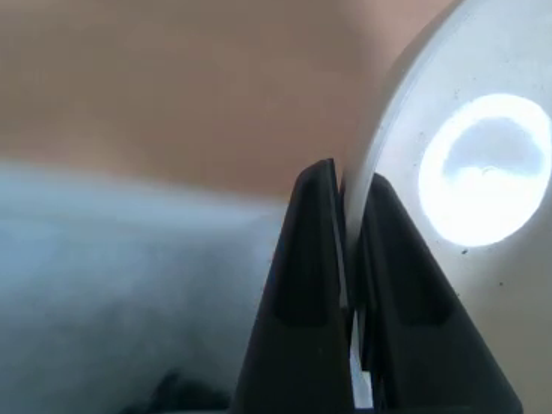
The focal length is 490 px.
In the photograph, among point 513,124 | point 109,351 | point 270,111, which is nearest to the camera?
point 513,124

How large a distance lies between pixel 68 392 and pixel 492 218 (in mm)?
881

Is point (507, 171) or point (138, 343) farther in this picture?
point (138, 343)

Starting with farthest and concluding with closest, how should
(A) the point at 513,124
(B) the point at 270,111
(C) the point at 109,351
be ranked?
(C) the point at 109,351, (B) the point at 270,111, (A) the point at 513,124

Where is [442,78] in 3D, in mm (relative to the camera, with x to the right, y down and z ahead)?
(47, -36, 135)

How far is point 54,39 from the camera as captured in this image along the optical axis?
172 millimetres

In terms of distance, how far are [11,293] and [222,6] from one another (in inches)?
31.12

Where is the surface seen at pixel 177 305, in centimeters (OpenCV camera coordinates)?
(-18.5, 18.6, 93.7)

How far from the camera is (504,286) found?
6.38 inches

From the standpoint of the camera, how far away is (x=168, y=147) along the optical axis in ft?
0.596

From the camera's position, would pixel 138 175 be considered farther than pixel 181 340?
No

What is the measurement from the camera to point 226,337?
0.971m

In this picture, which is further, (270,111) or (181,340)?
(181,340)

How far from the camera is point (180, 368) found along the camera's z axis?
0.935 metres

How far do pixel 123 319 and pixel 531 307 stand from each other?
2.763 feet

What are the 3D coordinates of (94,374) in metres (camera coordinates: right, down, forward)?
(-0.317, 0.295, 0.880)

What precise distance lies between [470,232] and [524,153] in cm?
3.2

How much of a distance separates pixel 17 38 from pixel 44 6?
1.5cm

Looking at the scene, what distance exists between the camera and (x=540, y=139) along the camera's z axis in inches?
6.15

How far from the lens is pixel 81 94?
0.172 m

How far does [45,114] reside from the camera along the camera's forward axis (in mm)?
166

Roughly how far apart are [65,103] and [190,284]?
80.7cm

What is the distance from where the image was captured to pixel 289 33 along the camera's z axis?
0.212 m
